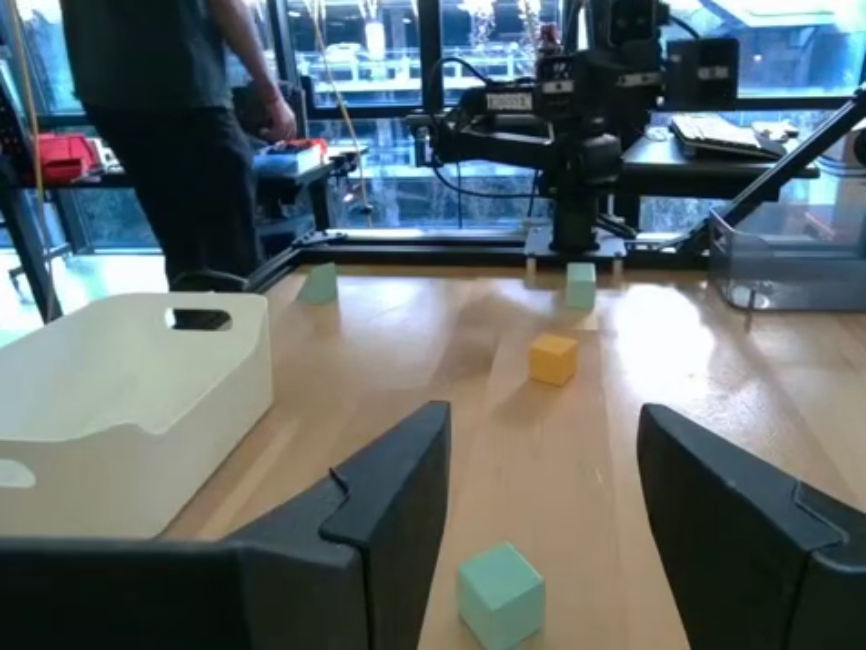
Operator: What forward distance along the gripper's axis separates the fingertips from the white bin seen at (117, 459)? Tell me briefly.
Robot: 16.2 centimeters in the pointing direction.
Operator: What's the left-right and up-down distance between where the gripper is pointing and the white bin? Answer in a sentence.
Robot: Move the gripper 20.4 centimeters to the left and 11.0 centimeters down.
